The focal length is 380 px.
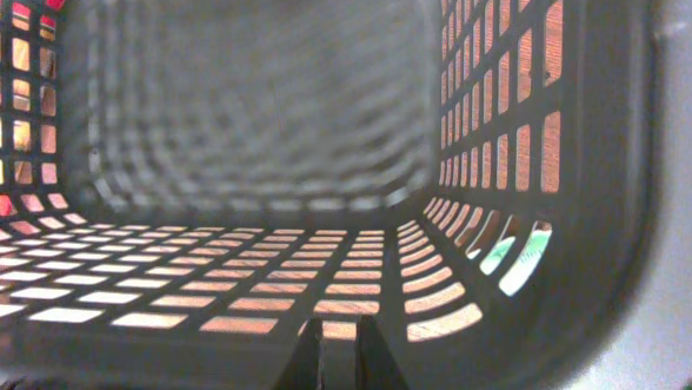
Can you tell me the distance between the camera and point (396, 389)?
0.061m

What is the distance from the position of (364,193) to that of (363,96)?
0.086m

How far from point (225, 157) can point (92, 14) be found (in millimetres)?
193

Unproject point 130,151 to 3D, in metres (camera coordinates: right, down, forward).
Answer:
(-0.210, -0.042, 0.369)

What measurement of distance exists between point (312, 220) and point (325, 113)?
0.316 ft

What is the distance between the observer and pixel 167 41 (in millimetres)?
360

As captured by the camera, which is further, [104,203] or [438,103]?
[104,203]

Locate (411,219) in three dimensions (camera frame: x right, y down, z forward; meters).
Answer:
(0.056, 0.021, 0.330)

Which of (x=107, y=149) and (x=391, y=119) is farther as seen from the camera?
(x=107, y=149)

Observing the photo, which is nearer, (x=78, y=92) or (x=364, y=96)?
(x=364, y=96)

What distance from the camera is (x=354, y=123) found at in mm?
337

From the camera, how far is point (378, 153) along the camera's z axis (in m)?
0.335

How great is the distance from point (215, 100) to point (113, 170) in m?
0.128

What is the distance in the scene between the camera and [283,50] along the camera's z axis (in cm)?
34.5

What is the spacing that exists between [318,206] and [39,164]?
0.267 metres

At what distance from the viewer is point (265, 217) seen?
1.144 ft

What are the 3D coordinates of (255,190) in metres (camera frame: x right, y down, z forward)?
(-0.083, -0.004, 0.350)

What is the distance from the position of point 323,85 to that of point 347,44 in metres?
0.042

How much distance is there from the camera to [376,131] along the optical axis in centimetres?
33.5

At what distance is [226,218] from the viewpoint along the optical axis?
0.354m

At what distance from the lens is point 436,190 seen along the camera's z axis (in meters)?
0.325
